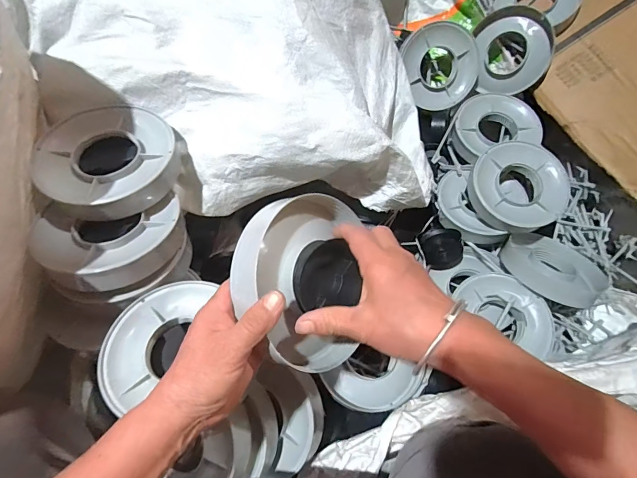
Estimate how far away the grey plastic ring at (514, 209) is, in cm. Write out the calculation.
Edge pixels: (467, 188), (570, 188)
Real size ≈ 17.6 cm
Size in the image = 570 - 467 = 103 px
Focal length ≈ 380 px
Distance = focal length × real size / size in the image = 380 × 17.6 / 103 = 64.9 cm
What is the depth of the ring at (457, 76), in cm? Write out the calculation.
Edge pixels: (437, 21), (437, 111)
Real size ≈ 17.3 cm
Size in the image = 111 - 21 = 90 px
Distance = focal length × real size / size in the image = 380 × 17.3 / 90 = 73.0 cm
